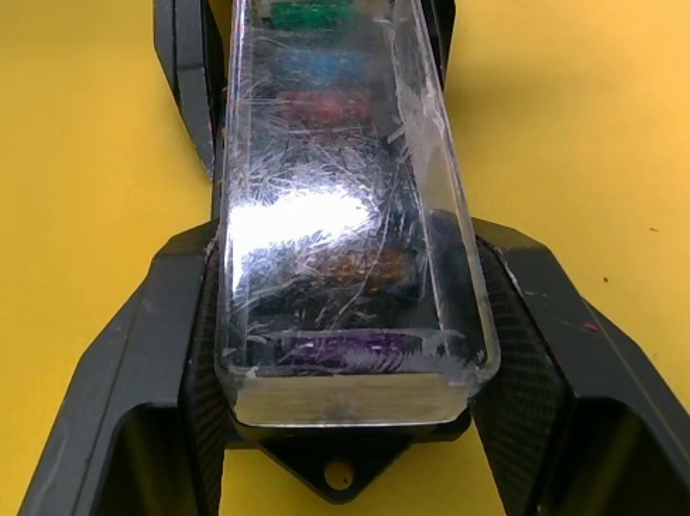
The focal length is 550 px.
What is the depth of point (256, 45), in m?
0.114
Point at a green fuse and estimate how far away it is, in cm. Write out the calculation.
Pixel: (316, 13)
Endpoints: (271, 16), (351, 12)
Apparent span = sqrt((351 - 271)^2 + (16 - 12)^2) = 80 px
Actual span: about 1.8 cm
Depth = focal length * actual span / apparent span = 550 * 1.8 / 80 = 12.4 cm
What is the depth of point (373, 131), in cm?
10.0
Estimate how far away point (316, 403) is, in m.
0.073
